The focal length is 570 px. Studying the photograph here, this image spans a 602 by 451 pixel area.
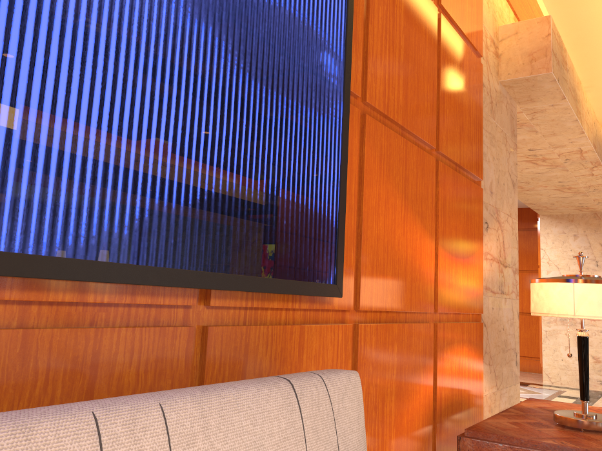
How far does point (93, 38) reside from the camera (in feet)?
3.64

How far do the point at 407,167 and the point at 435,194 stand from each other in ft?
1.14

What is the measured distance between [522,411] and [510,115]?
2258 mm

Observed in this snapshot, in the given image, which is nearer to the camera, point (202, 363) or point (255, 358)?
point (202, 363)

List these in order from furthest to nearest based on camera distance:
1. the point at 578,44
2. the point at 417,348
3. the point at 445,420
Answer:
the point at 578,44
the point at 445,420
the point at 417,348

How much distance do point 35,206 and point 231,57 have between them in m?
0.67

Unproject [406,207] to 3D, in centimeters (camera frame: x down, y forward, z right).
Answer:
(-8, 249, 46)

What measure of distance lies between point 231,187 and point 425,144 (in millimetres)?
1563

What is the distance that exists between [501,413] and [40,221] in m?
2.59

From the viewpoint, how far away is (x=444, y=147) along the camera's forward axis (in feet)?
9.60

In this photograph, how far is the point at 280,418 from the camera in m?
1.22

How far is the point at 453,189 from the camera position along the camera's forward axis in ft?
9.88

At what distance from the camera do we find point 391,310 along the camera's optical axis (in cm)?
233

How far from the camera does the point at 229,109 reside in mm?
1442

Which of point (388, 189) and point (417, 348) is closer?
point (388, 189)

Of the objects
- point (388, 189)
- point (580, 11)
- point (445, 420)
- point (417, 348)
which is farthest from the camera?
point (580, 11)

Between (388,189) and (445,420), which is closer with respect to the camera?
(388,189)

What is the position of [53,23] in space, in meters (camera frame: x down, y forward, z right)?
(-0.37, 1.04, -0.45)

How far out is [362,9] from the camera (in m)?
2.20

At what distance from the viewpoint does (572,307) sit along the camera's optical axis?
254 cm

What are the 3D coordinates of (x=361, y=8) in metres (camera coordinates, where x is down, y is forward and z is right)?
(-0.84, 2.19, 0.24)

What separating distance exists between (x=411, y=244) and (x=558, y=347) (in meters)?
7.85

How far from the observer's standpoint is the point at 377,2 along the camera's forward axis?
7.58 ft
